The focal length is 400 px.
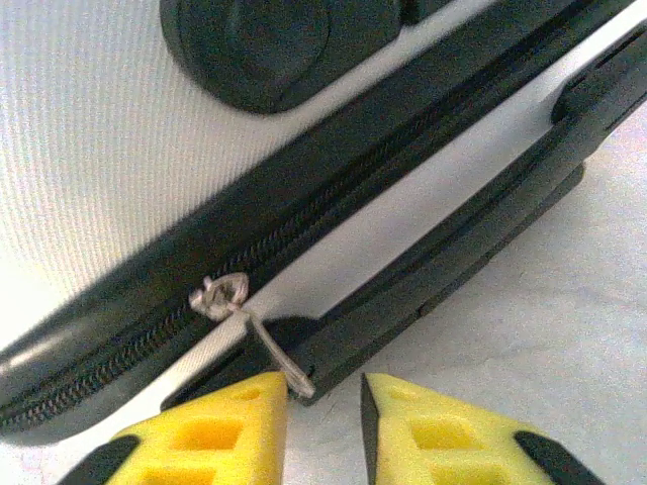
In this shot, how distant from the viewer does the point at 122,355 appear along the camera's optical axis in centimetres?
8.8

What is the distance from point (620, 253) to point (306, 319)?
14.3 centimetres

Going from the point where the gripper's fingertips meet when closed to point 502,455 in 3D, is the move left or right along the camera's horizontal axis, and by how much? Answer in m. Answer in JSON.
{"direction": "right", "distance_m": 0.026}

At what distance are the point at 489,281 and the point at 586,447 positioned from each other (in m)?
0.07

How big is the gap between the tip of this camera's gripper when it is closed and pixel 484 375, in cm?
9.6

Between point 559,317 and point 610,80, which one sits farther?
point 559,317

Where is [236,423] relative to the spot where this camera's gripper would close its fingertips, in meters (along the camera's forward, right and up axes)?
(-0.023, -0.016, 0.003)

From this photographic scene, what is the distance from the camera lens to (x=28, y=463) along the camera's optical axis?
8.75 inches

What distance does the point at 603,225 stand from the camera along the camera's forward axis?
181mm

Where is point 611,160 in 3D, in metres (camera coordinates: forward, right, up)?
(0.201, 0.150, 0.043)

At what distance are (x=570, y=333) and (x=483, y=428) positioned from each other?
11.8cm

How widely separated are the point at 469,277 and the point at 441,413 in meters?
0.13

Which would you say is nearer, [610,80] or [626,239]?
[610,80]

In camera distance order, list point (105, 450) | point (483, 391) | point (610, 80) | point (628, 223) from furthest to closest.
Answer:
point (628, 223) > point (483, 391) > point (610, 80) > point (105, 450)

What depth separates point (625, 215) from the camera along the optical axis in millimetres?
180

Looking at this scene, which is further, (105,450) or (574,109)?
(574,109)

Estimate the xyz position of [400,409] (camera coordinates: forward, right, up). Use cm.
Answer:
(7.2, 1.5, -3.0)

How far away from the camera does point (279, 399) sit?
0.08 m

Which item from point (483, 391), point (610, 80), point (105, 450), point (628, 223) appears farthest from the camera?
point (628, 223)

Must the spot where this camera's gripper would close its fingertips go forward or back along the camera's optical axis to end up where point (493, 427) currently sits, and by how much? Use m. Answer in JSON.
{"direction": "back", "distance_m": 0.028}

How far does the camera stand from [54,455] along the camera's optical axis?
0.22 meters

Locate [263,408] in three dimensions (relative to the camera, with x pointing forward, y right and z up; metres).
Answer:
(0.073, -0.010, -0.030)

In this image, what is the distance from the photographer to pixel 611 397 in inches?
5.46

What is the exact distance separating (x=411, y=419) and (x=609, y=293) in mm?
138

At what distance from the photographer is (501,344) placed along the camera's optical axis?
16.5cm

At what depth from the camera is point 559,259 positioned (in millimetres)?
178
